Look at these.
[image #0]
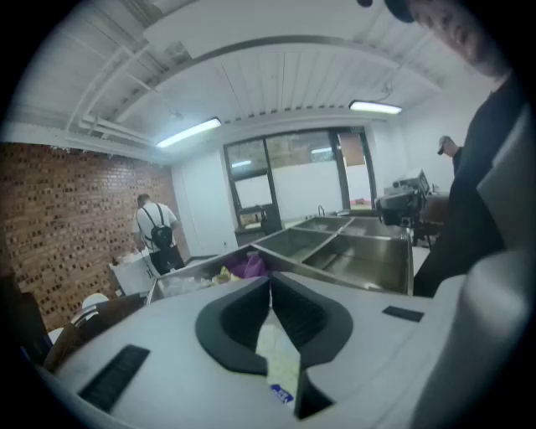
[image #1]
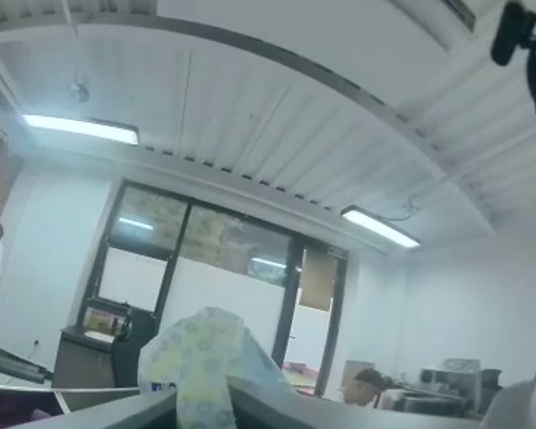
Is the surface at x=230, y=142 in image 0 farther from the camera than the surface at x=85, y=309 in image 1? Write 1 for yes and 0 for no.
1
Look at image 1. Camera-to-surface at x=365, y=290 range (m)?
Approximately 3.27 meters.
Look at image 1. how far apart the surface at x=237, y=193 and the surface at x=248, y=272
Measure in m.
Approximately 1.02 meters.
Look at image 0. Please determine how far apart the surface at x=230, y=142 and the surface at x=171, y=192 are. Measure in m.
Approximately 1.73 meters.
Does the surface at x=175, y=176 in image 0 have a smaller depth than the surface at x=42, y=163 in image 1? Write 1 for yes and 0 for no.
0
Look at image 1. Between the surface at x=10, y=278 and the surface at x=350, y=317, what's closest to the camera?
The surface at x=10, y=278.
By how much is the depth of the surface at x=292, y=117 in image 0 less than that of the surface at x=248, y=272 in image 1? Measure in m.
0.73 meters.
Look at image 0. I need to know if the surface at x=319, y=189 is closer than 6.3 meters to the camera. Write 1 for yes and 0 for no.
1
